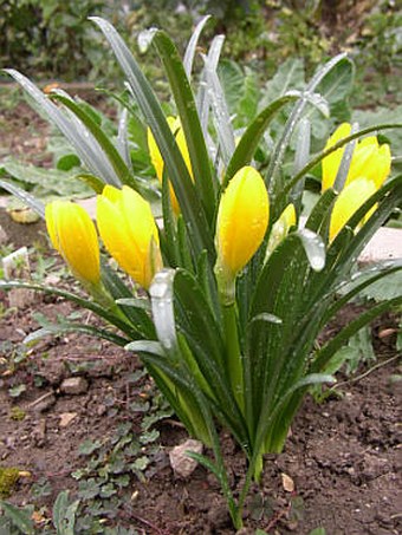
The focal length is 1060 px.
sensor-to-yellow blossom tip @ <241, 220> distance ... 41.0 cm
spatial distance the narrow strap-shaped leaf @ <162, 142> to the yellow blossom tip @ <241, 220> ... 6.4 cm
camera range to the narrow strap-shaped leaf @ <162, 142> ... 45.3 cm
straight-line distance the small rock @ <183, 458> to pixel <134, 219> ... 13.7 cm
